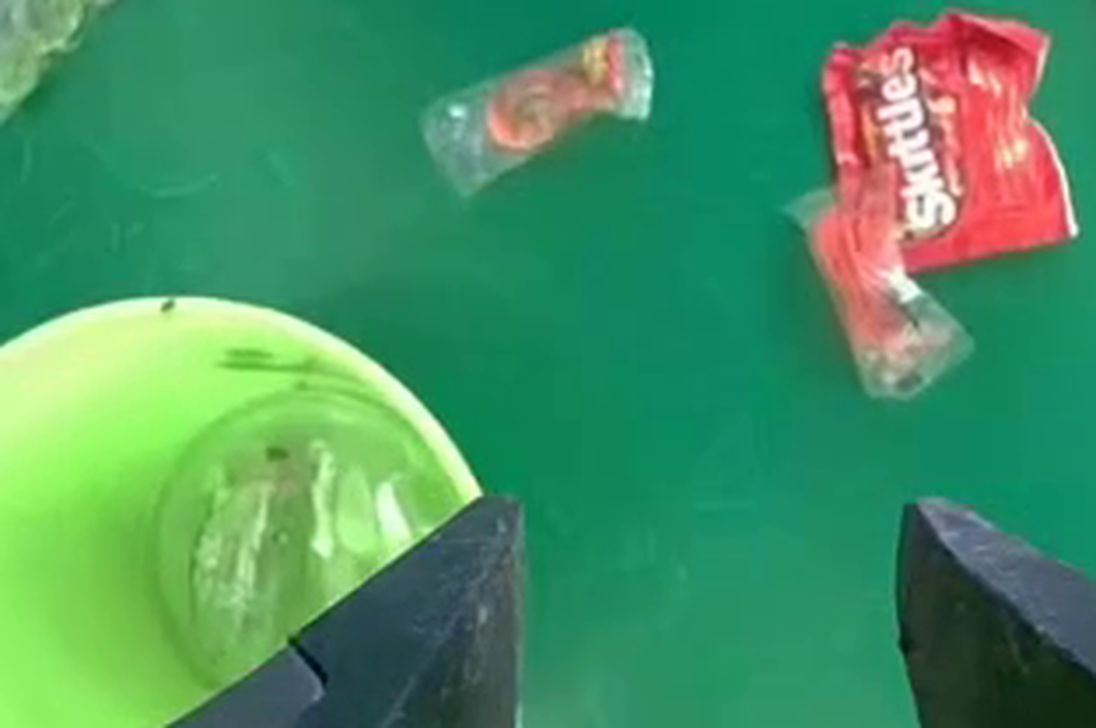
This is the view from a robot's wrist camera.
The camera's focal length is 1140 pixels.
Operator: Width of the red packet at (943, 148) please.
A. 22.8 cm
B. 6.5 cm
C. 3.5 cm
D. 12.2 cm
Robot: B
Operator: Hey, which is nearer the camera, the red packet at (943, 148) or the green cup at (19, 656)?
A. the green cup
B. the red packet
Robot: A
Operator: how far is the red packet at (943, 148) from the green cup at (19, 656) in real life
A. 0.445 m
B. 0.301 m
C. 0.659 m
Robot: B
